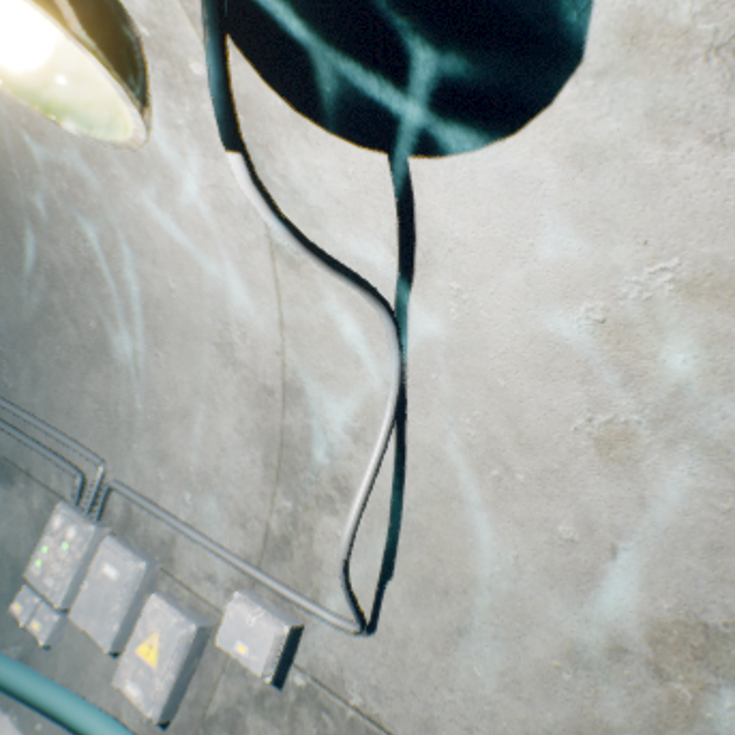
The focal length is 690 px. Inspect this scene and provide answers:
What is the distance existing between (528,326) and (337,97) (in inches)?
31.3

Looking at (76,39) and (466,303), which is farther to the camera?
(466,303)

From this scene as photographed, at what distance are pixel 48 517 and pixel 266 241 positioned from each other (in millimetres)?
2182

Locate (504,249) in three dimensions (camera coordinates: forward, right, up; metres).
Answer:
(1.76, 0.36, 0.31)

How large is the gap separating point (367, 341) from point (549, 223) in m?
0.83

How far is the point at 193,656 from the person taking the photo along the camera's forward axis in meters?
2.91

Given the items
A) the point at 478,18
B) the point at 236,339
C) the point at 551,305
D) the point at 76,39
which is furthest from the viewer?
the point at 236,339

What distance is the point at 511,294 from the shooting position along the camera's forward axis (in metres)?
1.83

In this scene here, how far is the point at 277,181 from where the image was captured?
2.17m

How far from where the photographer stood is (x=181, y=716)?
9.55 feet

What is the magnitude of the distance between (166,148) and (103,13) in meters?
1.53

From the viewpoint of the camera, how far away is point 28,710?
331 centimetres

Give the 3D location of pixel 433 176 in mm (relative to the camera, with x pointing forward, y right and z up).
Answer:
(1759, 175, 502)

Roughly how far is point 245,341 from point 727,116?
192cm

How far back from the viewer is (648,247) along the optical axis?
1.51m

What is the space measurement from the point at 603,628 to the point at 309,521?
3.76 feet

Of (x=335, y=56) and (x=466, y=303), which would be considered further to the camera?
(x=466, y=303)

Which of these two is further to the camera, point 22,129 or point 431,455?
point 22,129

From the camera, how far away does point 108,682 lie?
10.3 ft

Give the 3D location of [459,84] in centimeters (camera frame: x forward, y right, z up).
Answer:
(152, 21, 64)

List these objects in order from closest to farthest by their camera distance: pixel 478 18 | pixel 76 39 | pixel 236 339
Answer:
pixel 76 39
pixel 478 18
pixel 236 339

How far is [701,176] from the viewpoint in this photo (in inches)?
52.4

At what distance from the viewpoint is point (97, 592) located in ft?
10.3
